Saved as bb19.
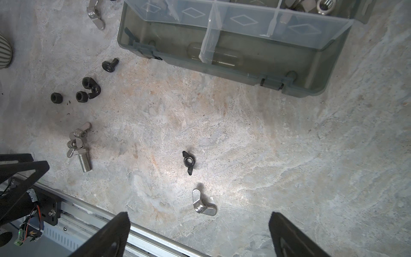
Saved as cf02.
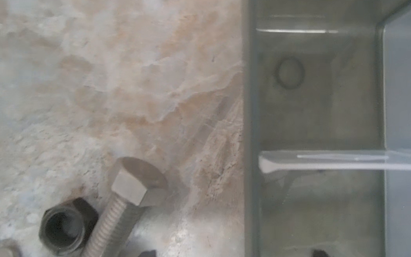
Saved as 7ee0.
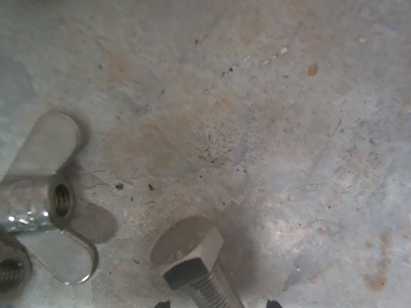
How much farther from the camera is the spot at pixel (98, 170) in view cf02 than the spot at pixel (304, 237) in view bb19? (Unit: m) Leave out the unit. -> 0.072
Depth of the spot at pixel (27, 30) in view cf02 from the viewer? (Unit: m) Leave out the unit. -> 0.142
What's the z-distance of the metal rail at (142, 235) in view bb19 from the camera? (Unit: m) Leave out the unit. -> 0.302
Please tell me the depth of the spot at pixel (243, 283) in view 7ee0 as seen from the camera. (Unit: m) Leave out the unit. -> 0.102
